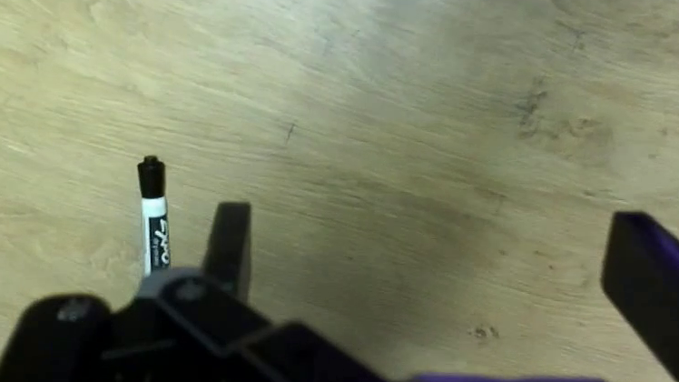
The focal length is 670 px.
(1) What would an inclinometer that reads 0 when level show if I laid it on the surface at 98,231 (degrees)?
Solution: 0
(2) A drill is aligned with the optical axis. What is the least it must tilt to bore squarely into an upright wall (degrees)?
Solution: 74
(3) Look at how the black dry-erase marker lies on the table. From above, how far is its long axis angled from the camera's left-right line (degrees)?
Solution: 89
